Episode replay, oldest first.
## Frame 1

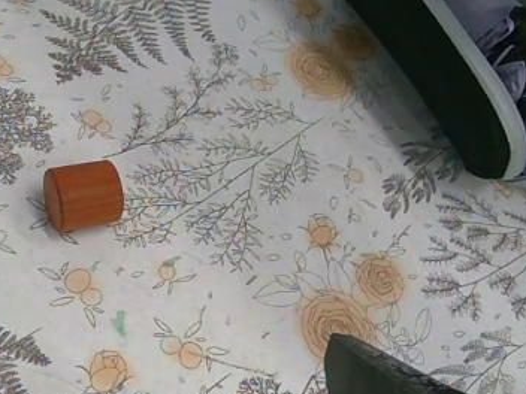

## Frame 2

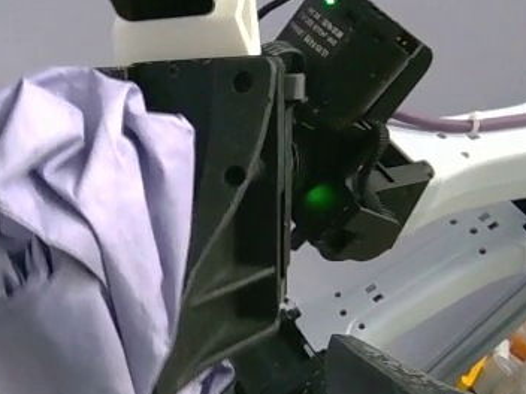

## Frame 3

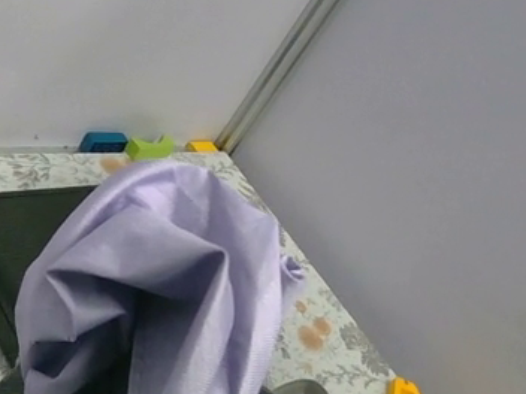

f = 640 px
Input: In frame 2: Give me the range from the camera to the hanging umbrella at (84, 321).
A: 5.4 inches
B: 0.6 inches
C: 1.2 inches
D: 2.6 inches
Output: A
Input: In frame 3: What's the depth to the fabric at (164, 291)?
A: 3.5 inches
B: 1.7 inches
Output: A
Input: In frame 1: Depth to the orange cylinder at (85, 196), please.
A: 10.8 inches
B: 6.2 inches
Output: A
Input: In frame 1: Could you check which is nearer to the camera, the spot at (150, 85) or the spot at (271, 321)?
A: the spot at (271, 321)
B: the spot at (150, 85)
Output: A
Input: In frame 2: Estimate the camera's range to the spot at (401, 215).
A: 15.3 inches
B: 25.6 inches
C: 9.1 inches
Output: A
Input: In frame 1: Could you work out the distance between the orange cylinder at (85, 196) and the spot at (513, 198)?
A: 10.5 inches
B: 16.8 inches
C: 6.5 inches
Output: A
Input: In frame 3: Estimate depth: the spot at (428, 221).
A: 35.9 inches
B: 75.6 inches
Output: A
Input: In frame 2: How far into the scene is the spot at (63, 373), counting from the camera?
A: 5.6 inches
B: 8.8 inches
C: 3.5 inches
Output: A
